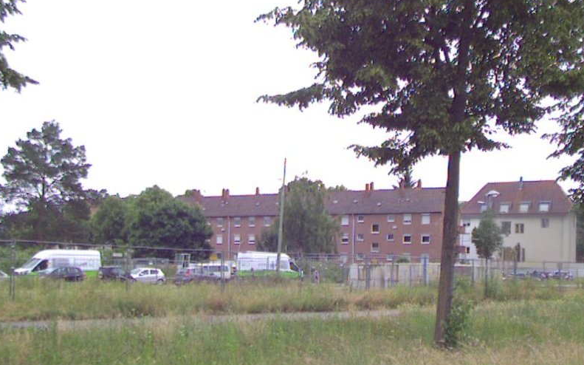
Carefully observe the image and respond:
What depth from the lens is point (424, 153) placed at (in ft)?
50.4

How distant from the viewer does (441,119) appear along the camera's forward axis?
12593 mm

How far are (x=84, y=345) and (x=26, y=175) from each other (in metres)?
72.4

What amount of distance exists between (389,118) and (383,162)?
129 inches

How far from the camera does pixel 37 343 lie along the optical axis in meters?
11.9

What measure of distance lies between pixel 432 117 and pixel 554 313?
9461mm

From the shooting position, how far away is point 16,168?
7808 centimetres

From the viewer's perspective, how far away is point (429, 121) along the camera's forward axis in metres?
12.5

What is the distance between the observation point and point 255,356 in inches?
409

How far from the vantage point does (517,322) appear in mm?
17593

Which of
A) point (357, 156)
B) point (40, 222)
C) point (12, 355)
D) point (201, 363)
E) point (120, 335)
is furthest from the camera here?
point (40, 222)

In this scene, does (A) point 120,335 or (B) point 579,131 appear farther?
(B) point 579,131

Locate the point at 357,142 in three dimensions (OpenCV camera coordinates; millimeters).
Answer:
(1384, -782, 15781)

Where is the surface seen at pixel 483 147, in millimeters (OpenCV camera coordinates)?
(3891, -655, 15284)

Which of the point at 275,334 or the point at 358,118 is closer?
the point at 358,118

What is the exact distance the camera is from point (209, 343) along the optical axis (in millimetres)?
12530

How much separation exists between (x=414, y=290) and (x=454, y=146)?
15469mm

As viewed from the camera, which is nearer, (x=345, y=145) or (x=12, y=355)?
(x=12, y=355)

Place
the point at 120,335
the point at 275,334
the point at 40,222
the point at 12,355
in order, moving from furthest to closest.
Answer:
the point at 40,222 → the point at 275,334 → the point at 120,335 → the point at 12,355

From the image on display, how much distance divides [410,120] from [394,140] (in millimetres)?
2420

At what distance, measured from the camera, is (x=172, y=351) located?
38.9 feet

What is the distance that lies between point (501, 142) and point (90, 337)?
9.04 m

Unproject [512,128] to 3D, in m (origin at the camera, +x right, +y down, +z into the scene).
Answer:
(4.32, -0.99, 14.77)
